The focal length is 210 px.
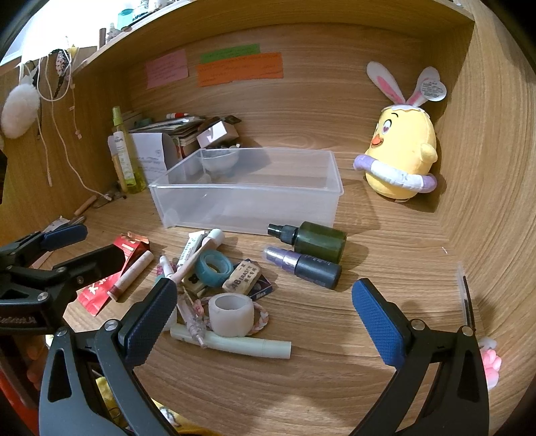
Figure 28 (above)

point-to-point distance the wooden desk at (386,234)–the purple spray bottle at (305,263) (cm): 14.6
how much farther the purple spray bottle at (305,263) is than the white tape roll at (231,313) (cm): 5.2
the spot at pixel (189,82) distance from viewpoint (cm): 41.1
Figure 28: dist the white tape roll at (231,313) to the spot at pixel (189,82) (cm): 52.7
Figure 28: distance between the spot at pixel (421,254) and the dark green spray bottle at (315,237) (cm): 16.1
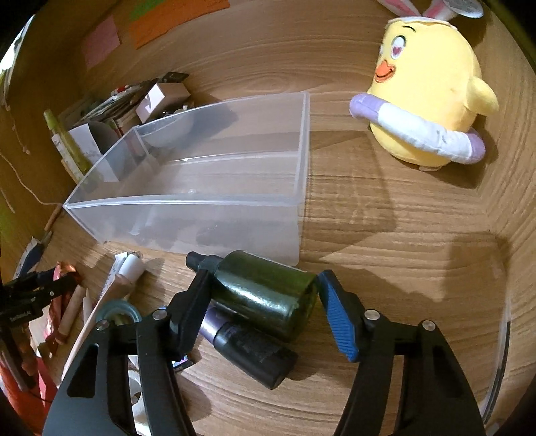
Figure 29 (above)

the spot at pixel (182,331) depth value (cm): 6.4
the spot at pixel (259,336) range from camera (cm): 10.0
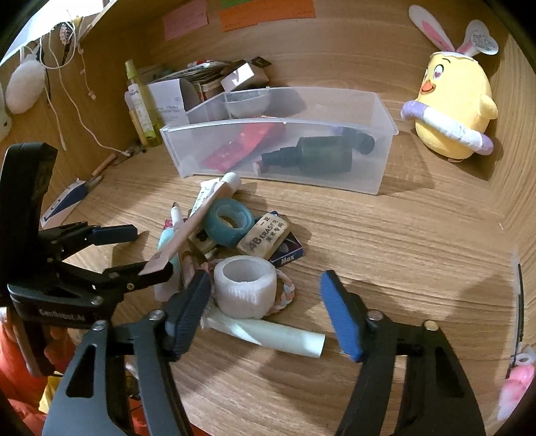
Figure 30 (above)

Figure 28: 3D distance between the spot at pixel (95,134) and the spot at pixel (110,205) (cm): 21.4
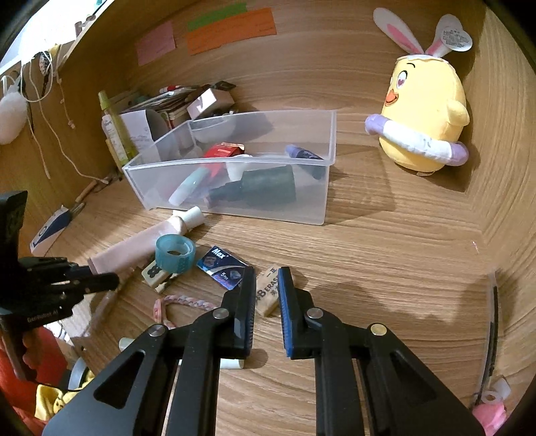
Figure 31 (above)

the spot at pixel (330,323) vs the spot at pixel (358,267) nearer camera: spot at pixel (330,323)
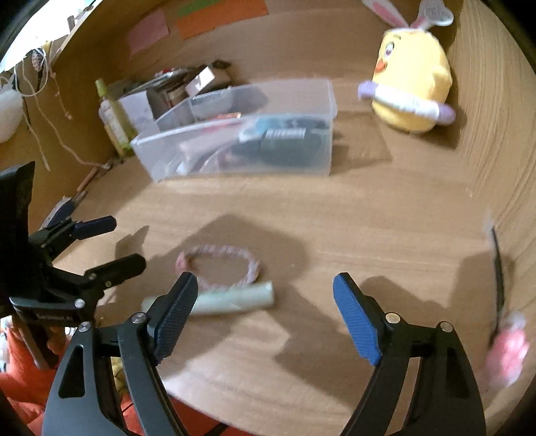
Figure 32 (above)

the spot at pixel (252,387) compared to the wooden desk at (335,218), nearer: spot at pixel (252,387)
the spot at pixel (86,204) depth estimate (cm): 31.9
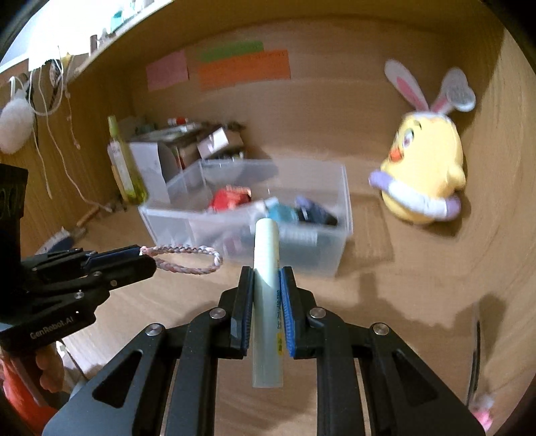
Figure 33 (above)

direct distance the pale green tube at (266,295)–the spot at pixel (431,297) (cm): 21.1
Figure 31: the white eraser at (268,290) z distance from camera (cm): 14.9
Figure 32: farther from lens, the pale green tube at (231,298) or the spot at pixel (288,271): spot at pixel (288,271)
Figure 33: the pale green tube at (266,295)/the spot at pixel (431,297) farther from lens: spot at pixel (431,297)
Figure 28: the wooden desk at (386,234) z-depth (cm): 25.9
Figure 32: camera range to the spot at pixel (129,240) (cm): 21.4
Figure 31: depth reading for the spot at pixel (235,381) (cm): 11.0
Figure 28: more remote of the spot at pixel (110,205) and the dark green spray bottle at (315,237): spot at pixel (110,205)
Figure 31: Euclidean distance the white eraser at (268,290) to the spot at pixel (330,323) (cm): 8.3
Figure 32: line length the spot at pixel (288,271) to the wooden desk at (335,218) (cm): 6.4
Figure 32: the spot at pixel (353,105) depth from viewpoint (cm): 34.1
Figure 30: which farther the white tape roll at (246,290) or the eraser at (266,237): eraser
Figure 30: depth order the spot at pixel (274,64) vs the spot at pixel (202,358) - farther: spot at pixel (274,64)
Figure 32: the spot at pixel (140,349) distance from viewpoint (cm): 5.1
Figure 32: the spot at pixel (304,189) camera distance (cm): 20.7
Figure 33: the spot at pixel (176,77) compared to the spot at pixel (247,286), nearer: spot at pixel (247,286)
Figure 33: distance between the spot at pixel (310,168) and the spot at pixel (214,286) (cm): 21.9
